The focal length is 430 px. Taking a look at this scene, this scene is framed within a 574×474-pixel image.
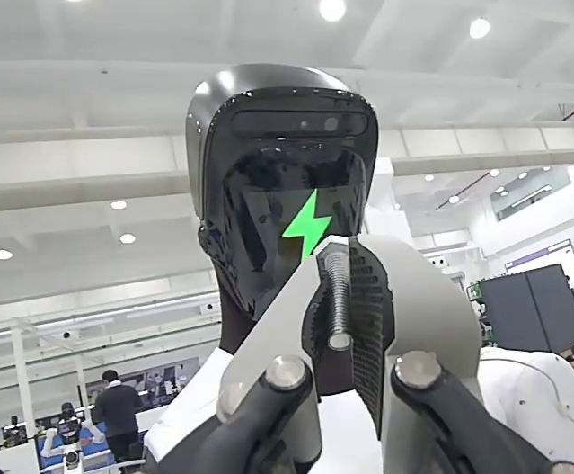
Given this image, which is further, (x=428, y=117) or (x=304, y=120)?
(x=428, y=117)

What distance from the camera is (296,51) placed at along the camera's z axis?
4.495 meters

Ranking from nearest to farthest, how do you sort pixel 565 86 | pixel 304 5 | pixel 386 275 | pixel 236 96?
pixel 386 275
pixel 236 96
pixel 304 5
pixel 565 86

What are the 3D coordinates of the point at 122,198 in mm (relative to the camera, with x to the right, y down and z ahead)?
(-1763, -403, 5053)

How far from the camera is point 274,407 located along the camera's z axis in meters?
0.080

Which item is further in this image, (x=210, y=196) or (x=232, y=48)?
(x=232, y=48)

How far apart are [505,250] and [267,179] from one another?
605.6 cm

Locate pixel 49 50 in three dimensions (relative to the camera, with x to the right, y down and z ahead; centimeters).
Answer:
(-200.4, -157.1, 412.0)

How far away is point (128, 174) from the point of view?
4.806 metres

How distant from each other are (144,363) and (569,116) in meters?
6.949

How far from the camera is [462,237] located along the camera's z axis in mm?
5977

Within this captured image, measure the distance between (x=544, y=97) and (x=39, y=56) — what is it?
5.794m

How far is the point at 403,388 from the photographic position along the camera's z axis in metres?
0.080

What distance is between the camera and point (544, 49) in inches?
184.87

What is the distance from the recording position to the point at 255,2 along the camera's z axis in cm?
393.4

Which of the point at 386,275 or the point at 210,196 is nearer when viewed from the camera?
the point at 386,275

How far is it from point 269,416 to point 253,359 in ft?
0.058

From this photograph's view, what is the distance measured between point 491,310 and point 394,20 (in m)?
2.942

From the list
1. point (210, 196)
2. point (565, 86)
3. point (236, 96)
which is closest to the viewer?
point (236, 96)

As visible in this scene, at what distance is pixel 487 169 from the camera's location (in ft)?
18.393

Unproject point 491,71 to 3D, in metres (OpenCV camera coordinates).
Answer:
(2.441, -2.070, 5.025)

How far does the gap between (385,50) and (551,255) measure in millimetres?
3392

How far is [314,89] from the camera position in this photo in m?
0.347
